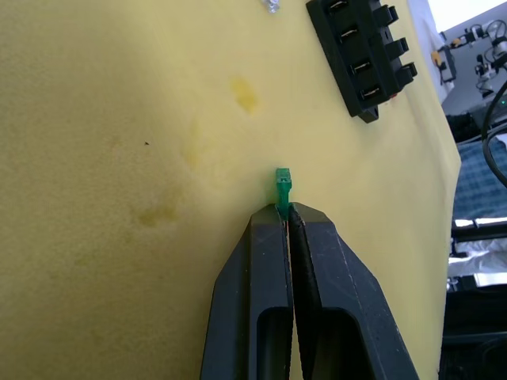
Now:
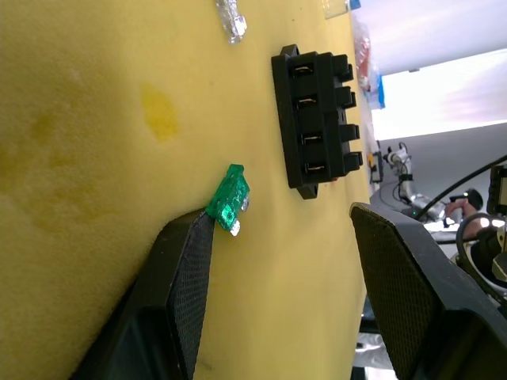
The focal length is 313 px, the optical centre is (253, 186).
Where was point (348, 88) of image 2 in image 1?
[385, 6]
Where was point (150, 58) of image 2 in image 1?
[224, 54]
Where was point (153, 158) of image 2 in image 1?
[249, 127]
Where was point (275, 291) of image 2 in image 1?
[360, 205]
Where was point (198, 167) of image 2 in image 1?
[278, 123]
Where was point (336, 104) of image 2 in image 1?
[377, 27]
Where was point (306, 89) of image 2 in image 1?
[345, 22]
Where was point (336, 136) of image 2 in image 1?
[383, 57]
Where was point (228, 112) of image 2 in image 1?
[286, 71]
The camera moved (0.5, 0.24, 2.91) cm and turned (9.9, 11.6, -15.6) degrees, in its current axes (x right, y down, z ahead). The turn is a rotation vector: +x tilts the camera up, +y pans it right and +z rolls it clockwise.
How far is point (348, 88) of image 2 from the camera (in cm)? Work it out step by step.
Same point in image 1: (385, 6)
Lens distortion: small
With the camera's turn undone = (385, 6) rotated by (-9.9, -11.6, 15.6) degrees = (340, 109)
Shift in y = 109 - 88 = 21 px
Pixels from centre = 109 - 186 = -77 px
Depth = (focal length * move down - pixels from centre * move ahead) / shift = (313 * 0.24 - (-77) * 2.91) / 21 = (75.12 - (-224.07)) / 21 = 299.19 / 21 = 14.2 cm
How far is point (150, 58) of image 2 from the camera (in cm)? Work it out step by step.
Same point in image 1: (224, 54)
Lens distortion: small
With the camera's turn undone = (224, 54) rotated by (-9.9, -11.6, 15.6) degrees = (191, 100)
Shift in y = 100 - 58 = 42 px
Pixels from centre = 100 - 186 = -86 px
Depth = (focal length * move down - pixels from centre * move ahead) / shift = (313 * 0.24 - (-86) * 2.91) / 42 = (75.12 - (-250.26)) / 42 = 325.38 / 42 = 7.7 cm
